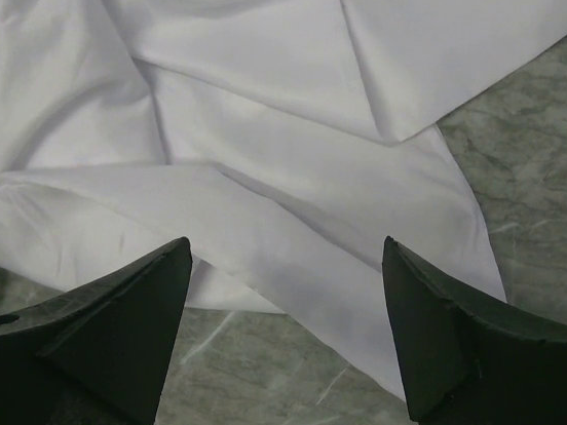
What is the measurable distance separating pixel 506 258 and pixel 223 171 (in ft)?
0.570

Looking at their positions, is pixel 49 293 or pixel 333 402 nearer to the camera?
pixel 333 402

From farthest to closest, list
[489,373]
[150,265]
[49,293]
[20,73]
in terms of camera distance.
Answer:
[49,293], [20,73], [150,265], [489,373]

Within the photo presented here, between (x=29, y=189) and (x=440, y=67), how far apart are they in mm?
255

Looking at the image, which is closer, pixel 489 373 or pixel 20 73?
pixel 489 373

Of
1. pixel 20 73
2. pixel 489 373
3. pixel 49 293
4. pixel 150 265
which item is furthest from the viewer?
pixel 49 293

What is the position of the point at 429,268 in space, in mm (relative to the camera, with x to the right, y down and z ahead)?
(41, 15, 111)

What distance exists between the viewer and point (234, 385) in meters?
0.267

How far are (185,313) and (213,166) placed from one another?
0.327 ft

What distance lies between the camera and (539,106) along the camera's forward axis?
208mm

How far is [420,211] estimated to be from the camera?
228 millimetres

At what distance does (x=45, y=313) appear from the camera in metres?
0.083

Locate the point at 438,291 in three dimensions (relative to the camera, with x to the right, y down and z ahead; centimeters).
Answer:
(3.6, 1.9, 9.4)

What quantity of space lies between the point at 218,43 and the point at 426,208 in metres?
0.163

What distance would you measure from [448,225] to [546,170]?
0.193 feet

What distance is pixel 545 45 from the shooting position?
0.205 metres

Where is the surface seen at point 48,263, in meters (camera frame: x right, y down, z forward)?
(-0.150, 0.032, 0.263)

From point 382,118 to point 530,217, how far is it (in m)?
0.097

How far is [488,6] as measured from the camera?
210mm

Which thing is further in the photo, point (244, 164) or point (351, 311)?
point (244, 164)

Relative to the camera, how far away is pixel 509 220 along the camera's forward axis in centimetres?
21.6

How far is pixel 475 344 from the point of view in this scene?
0.070 m

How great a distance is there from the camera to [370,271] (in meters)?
0.226
